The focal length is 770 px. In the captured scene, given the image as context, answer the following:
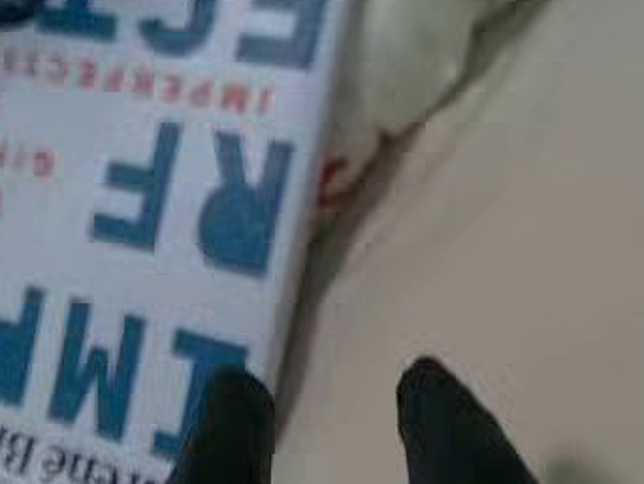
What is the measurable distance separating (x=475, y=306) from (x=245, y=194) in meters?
0.071

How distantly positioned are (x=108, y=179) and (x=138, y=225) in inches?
0.69

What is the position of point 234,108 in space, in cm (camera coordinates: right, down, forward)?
(-2.5, -3.8, 21.9)

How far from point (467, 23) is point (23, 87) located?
0.136 metres

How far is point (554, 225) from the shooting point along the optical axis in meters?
0.186

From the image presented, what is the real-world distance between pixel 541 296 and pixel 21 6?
0.170 m

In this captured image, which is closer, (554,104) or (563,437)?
(563,437)

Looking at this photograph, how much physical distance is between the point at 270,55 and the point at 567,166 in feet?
0.281

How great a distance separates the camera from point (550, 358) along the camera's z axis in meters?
0.170

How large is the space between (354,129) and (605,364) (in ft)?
0.331

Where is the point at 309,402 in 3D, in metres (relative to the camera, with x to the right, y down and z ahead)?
(-0.004, 0.046, 0.217)

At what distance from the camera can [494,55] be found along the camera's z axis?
0.229 metres

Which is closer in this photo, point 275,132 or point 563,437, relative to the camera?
point 563,437

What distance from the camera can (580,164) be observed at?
0.622ft

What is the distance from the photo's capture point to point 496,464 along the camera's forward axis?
3.11 inches

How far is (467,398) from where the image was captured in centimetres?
9.2

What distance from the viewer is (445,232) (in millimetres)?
210

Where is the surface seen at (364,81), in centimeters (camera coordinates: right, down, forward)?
(1.2, -4.6, 22.3)

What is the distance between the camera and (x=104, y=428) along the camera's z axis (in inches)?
8.83

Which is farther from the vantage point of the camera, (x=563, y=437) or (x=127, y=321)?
(x=127, y=321)

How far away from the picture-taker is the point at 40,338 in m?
0.233
